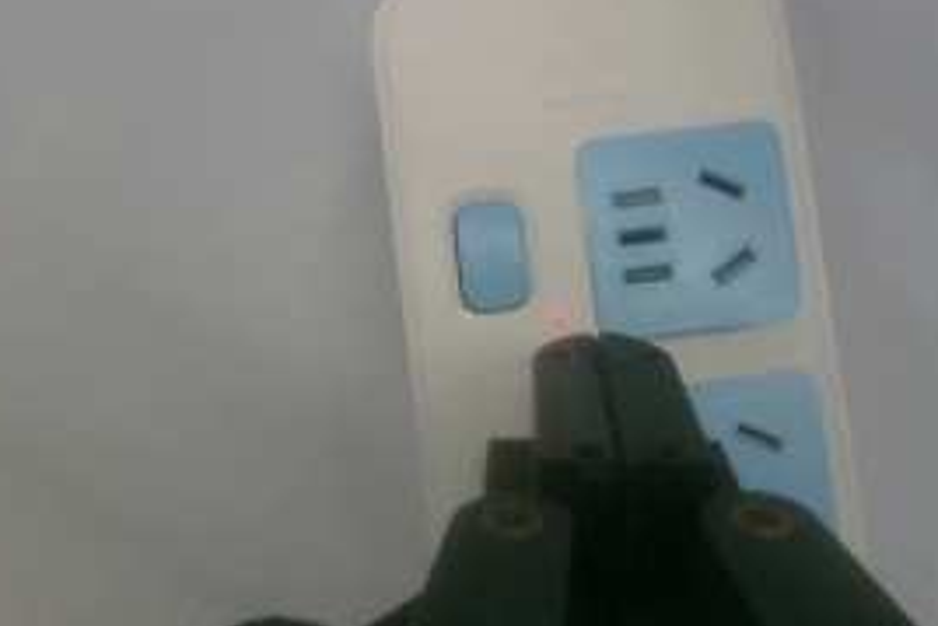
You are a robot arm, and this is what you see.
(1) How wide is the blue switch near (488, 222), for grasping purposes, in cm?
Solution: 1.1 cm.
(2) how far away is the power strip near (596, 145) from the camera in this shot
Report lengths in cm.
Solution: 12.7 cm.
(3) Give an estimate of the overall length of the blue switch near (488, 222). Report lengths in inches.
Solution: 0.7 in.
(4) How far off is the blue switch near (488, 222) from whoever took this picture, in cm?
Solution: 12.6 cm.
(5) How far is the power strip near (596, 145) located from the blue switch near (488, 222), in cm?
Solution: 2.2 cm.
